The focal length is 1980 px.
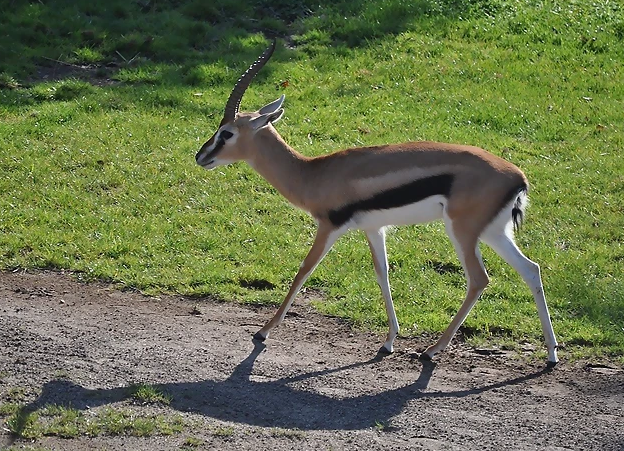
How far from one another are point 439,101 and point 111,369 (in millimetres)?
11301

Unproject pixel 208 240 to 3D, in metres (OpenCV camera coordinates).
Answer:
(-0.92, 0.13, 17.66)

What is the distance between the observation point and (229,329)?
14.8 m

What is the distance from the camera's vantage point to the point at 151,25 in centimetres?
2674

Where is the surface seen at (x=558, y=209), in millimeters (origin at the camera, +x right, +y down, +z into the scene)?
(2388, -155, 19186)

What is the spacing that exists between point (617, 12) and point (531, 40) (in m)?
1.87

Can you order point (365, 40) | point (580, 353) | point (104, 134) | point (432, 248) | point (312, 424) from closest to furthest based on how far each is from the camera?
point (312, 424), point (580, 353), point (432, 248), point (104, 134), point (365, 40)

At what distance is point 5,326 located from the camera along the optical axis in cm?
1416

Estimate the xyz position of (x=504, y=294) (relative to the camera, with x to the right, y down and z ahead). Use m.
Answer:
(1.58, 0.57, 16.28)

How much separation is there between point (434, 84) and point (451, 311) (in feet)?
30.5

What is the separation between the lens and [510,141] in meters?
21.9

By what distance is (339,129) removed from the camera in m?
22.2

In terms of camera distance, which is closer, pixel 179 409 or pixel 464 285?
pixel 179 409

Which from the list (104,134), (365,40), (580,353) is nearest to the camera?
(580,353)

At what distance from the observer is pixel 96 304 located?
15.3 m

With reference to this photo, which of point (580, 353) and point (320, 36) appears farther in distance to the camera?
point (320, 36)

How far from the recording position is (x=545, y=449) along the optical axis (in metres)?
11.7

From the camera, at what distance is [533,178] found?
20.4 meters

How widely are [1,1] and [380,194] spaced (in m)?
14.2

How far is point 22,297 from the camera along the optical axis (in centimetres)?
1536

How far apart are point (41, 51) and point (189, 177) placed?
5850 millimetres

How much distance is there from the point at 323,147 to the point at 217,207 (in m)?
2.52

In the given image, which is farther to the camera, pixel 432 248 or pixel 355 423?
pixel 432 248
